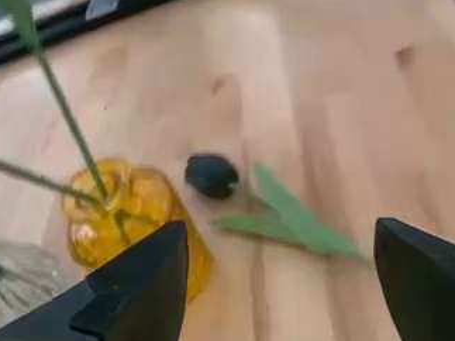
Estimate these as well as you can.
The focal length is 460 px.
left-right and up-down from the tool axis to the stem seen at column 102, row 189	8.6 centimeters to the left, 4.6 centimeters down
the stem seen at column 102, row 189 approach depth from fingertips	14.1 centimeters
